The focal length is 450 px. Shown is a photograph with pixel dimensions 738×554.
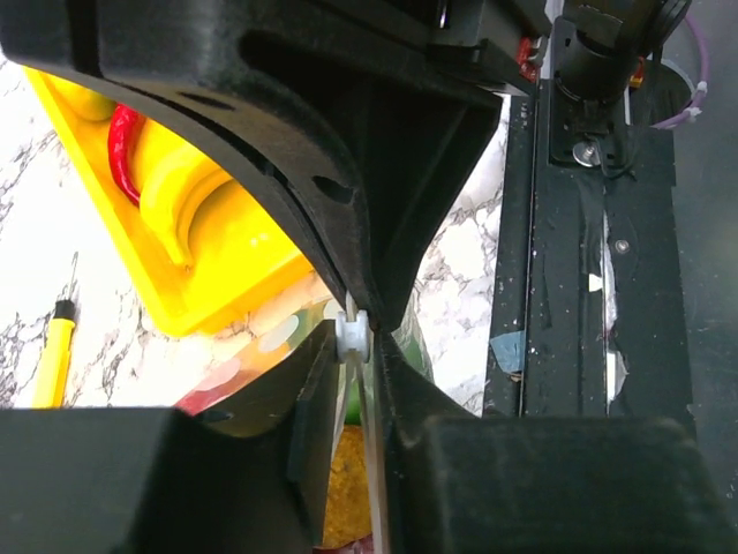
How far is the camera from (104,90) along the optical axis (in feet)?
0.24

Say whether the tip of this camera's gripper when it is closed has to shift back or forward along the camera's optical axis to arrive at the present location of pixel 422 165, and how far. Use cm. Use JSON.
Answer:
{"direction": "back", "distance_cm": 3.0}

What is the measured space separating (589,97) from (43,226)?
55.3 centimetres

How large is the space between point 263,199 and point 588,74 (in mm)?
422

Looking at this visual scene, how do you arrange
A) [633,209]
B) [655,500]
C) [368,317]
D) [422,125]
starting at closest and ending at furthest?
[655,500]
[422,125]
[368,317]
[633,209]

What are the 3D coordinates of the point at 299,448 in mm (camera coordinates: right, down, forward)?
(-12, 28, 75)

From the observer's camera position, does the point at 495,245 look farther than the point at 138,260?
Yes

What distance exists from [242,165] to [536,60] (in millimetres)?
75

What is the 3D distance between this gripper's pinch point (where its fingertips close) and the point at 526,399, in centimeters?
25.1

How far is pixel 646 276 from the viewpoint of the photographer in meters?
0.38

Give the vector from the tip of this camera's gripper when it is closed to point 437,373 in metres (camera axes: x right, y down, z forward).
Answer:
(0.059, 0.054, 0.213)

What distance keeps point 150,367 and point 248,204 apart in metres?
0.17

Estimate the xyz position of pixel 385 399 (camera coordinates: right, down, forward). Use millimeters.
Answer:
(3, 23, 88)

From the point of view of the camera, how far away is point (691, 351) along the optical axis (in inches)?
13.93

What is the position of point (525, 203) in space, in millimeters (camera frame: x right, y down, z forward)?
(144, -74, 424)

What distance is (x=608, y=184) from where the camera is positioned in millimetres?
417

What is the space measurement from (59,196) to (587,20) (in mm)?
517

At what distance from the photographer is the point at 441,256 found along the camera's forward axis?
0.40 metres

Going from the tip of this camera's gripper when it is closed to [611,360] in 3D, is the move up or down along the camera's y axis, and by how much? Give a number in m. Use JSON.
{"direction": "down", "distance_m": 0.043}

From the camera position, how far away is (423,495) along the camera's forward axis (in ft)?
0.12

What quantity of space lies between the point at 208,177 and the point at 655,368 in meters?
0.40

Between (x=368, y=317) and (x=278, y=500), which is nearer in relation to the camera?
(x=278, y=500)

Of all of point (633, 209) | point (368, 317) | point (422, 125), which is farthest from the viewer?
point (633, 209)

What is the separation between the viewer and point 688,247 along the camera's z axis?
388 millimetres

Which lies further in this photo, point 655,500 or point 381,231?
point 381,231

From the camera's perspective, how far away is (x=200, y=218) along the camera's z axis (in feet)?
1.40

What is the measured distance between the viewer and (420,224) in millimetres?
139
